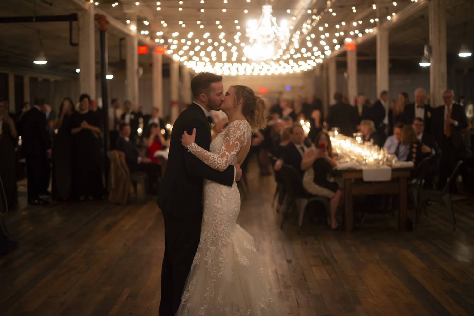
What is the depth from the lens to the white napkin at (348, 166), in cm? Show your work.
Edge pixels: (334, 167), (359, 165)
Real span across the line of sight ≈ 27.3 cm
Span in pixels = sqrt((359 - 334)^2 + (167 - 165)^2) = 25 px
Focal length ≈ 440 px
Depth = focal length * real span / span in pixels = 440 * 27.3 / 25 = 480.5 cm
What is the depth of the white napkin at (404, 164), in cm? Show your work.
Edge pixels: (393, 164), (413, 164)
Real span across the line of sight ≈ 22.6 cm
Span in pixels = 413 - 393 = 20 px
Depth = focal length * real span / span in pixels = 440 * 22.6 / 20 = 497.2 cm
